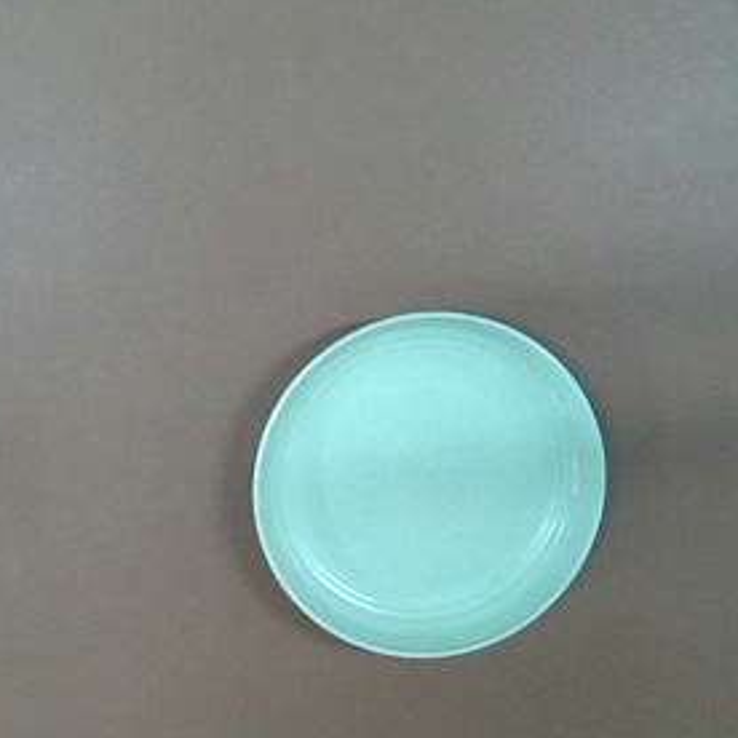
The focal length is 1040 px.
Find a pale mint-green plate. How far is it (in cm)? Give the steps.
Pixel: (431, 466)
Edge pixels: (255, 485), (605, 485)
Apparent size = 605 - 255 = 350 px
Real size ≈ 19.7 cm
Depth = focal length × real size / apparent size = 1040 × 19.7 / 350 = 58.5 cm
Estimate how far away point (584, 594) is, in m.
0.619
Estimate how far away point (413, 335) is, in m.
0.574
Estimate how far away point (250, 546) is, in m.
0.608
